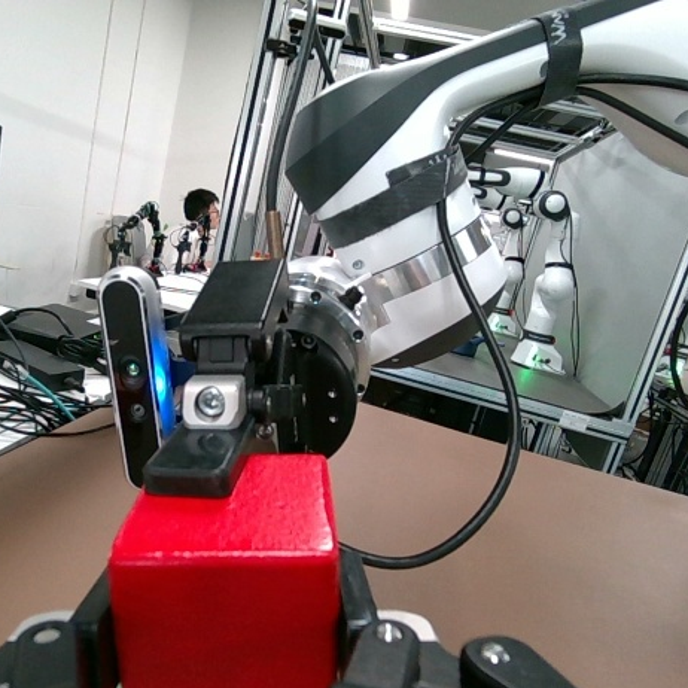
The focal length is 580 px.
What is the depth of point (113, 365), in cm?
19.6
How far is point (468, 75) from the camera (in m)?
0.321
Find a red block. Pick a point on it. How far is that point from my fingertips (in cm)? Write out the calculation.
Where the fingertips would meet: at (235, 582), depth ≈ 16.4 cm
Red block: at (225, 584), depth ≈ 11.8 cm
Forward = object depth - fingertip depth = 11.8 - 16.4 = -4.6 cm
Right of the fingertips ≈ 0.1 cm
Down from the fingertips ≈ -1.7 cm
Distance = √(forward² + right² + down²) = √((-4.6)² + 0.1² + (-1.7)²) = 4.9 cm
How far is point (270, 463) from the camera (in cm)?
15.8
